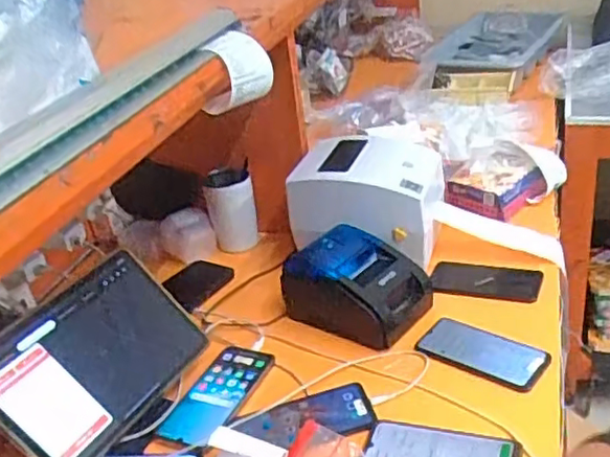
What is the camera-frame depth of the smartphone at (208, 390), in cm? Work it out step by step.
Edges: (253, 351), (178, 442)
Real size across the line of sight ≈ 14.8 cm
Apparent size = √((253 − 178)² + (442 − 351)²) = 118 px
Focal length ≈ 660 px
Distance from the camera = focal length × real size / apparent size = 660 × 14.8 / 118 = 82.8 cm
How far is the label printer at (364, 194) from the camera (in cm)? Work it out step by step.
Edges: (285, 195), (443, 195)
Real size across the line of sight ≈ 25.5 cm
Apparent size = 443 − 285 = 158 px
Distance from the camera = focal length × real size / apparent size = 660 × 25.5 / 158 = 106.5 cm
